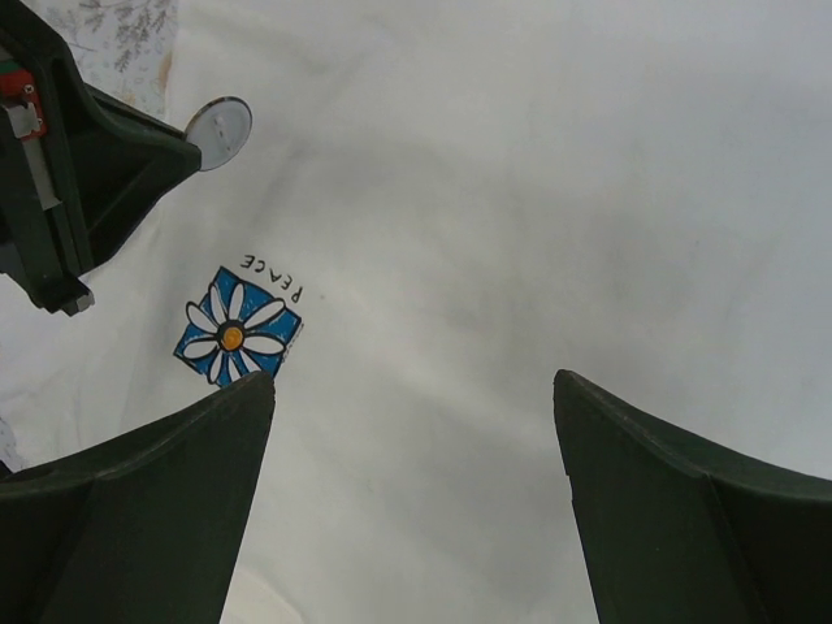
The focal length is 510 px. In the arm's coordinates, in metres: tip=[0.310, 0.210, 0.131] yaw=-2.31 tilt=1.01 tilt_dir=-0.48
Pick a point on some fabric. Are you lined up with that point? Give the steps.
Fabric: at (503, 194)
Spot straight below the gripper: (502, 374)
Error right in the picture: about 0.003 m
Error up in the picture: about 0.090 m
Picture right, in the arm's axes = (cos(yaw), sin(yaw)) = (cos(-2.31), sin(-2.31)) = (-0.674, -0.739)
Picture up, in the arm's axes = (-sin(yaw), cos(yaw)) = (0.739, -0.674)
Move = error right * picture right + error up * picture up = 0.003 * (-0.674, -0.739) + 0.090 * (0.739, -0.674) = (0.064, -0.063) m
New position = tip + move = (0.310, 0.210) + (0.064, -0.063) = (0.374, 0.147) m
Length of the move = sqrt(0.064^2 + (-0.063)^2) = 0.090 m
Lined up (within 0.02 m)? 0.090 >= 0.02, so no
